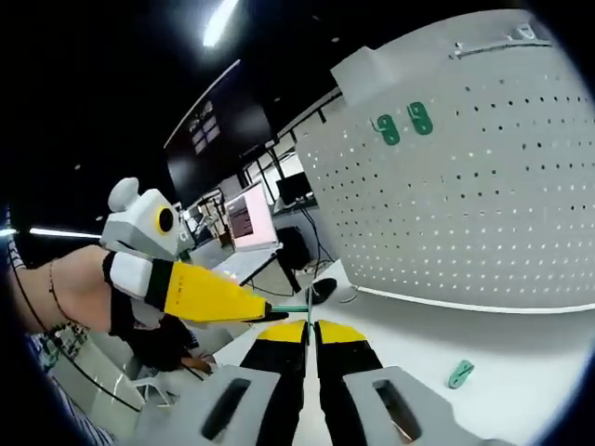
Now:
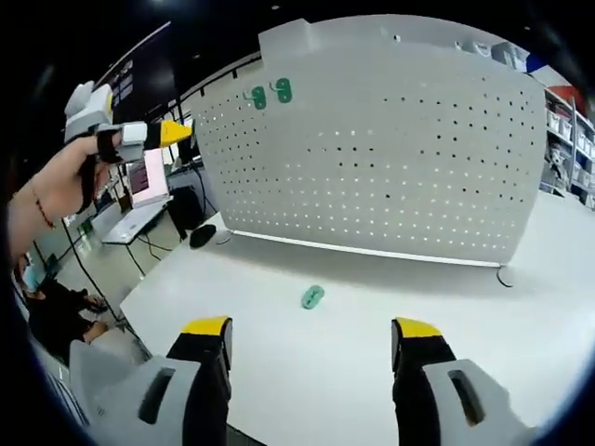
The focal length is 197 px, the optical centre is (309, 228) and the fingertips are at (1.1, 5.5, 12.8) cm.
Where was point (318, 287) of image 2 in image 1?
[466, 362]
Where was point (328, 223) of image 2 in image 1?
[464, 281]
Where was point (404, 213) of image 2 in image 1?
[542, 263]
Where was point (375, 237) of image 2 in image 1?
[510, 294]
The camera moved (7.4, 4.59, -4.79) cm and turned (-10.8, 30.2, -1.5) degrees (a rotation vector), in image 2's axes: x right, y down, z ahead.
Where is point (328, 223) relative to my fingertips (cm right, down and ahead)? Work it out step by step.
In image 1: (464, 281)
Lens distortion: too large to triangulate
Depth by eye ~ 37.9 cm
Right of the camera = (x - centre x) * depth / focal length = (328 - 309) * 37.9 / 197 = 3.7 cm
Down from the camera = (y - centre y) * depth / focal length = (223 - 228) * 37.9 / 197 = -1.0 cm
Offset = (right, down, depth) - fingertips = (3.7, -1.0, 37.9) - (1.1, 5.5, 12.8) = (2.6, -6.5, 25.1) cm
Would the fingertips close on that exact spot? no
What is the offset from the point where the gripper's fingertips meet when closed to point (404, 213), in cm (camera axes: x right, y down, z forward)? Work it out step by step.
In image 1: (542, 263)
Lens distortion: too large to triangulate
Depth by eye ~ 30.1 cm
Right of the camera ~ 15.9 cm
Down from the camera ~ -2.6 cm
Offset = (right, down, depth) - fingertips = (15.9, -2.6, 30.1) - (1.1, 5.5, 12.8) = (14.8, -8.1, 17.3) cm
Would the fingertips close on that exact spot? no
